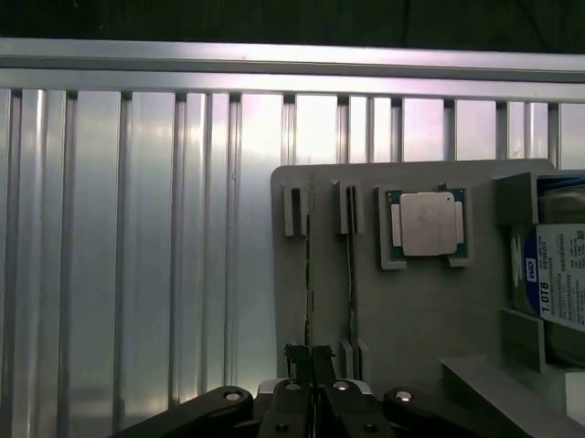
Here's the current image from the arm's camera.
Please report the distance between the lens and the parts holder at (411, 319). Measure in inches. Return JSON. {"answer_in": 10.0}
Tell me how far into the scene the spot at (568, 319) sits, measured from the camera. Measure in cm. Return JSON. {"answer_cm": 20.3}
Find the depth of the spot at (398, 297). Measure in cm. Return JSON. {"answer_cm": 25.5}
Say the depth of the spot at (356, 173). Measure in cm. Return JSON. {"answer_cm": 25.8}
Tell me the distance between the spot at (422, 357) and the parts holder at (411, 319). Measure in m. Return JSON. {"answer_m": 0.028}
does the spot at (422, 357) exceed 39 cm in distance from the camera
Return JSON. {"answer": false}
